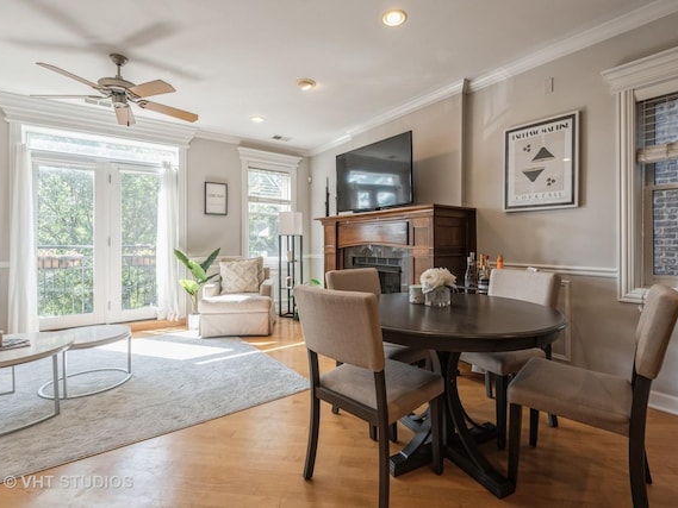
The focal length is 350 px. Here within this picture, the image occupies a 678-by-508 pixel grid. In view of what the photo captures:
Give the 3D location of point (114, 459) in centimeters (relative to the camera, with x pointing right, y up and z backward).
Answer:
(-114, -105, -181)

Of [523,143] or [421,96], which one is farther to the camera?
[421,96]

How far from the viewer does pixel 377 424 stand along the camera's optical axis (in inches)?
53.2

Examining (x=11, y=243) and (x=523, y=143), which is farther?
(x=11, y=243)

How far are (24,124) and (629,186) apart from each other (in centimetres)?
567

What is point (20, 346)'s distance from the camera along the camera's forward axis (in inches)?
90.9

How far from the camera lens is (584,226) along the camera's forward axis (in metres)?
2.59

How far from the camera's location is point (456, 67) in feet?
10.1

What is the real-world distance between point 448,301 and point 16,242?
176 inches

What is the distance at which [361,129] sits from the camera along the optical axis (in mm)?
4601

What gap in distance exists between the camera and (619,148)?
7.80 feet

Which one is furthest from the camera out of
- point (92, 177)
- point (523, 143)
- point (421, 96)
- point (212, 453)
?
point (92, 177)

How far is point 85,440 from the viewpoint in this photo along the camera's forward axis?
198cm

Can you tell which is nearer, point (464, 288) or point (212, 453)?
point (212, 453)

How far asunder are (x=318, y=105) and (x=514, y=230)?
2461mm

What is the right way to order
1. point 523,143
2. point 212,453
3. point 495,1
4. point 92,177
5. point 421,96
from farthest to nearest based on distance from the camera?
point 92,177 > point 421,96 > point 523,143 > point 495,1 > point 212,453

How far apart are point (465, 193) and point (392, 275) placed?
1131 millimetres

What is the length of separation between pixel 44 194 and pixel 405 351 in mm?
4475

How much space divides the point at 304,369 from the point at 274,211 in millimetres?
3254

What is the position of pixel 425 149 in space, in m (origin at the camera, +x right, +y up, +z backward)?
(0.92, 1.11, -3.73)

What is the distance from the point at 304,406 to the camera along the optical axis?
93.5 inches

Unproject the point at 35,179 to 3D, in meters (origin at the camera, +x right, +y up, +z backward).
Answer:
(-3.42, 0.85, -4.03)

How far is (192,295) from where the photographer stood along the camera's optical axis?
15.5ft
